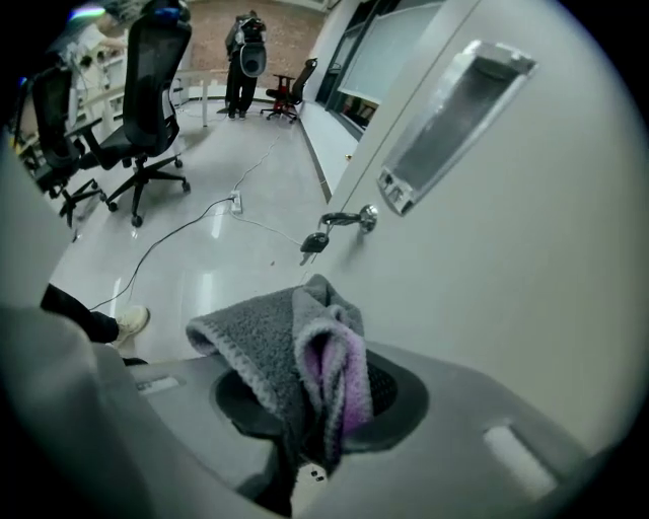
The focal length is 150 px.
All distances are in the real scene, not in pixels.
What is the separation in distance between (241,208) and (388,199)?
0.969m

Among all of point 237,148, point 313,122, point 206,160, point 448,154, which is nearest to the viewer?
point 448,154

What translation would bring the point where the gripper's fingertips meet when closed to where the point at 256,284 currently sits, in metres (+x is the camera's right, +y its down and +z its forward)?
(-0.317, 0.068, 0.571)

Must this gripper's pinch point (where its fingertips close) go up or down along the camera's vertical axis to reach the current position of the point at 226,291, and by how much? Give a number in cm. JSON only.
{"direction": "down", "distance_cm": 9.6}

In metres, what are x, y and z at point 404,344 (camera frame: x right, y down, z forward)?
(0.048, 0.052, 0.079)

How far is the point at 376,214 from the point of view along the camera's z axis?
0.103 meters

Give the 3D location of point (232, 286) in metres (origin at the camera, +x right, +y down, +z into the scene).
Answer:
(-0.425, 0.127, 0.635)

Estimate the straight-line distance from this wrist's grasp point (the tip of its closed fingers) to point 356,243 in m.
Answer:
0.077

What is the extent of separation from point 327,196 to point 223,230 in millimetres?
782

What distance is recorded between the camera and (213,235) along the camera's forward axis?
0.706m

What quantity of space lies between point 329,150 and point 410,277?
149.7 cm

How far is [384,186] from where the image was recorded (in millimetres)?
92

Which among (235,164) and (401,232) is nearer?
(401,232)

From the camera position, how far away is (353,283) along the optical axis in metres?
0.133

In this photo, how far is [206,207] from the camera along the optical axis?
2.497ft

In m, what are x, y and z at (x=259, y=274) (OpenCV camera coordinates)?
(-0.319, 0.075, 0.703)

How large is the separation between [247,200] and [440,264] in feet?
3.480

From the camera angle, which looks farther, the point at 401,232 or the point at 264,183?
the point at 264,183

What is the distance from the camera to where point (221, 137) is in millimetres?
1166

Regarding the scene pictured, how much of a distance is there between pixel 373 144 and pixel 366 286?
0.109 m

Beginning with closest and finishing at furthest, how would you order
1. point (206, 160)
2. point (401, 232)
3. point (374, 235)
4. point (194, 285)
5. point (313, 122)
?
1. point (401, 232)
2. point (374, 235)
3. point (194, 285)
4. point (206, 160)
5. point (313, 122)

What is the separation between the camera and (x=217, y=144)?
108.8cm

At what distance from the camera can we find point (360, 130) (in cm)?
131.8

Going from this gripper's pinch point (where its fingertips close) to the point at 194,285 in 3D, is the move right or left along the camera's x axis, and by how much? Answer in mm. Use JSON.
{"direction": "left", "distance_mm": 596}

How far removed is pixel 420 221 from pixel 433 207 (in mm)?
10

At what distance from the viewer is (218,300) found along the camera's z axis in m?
0.587

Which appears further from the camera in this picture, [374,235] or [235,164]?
[235,164]
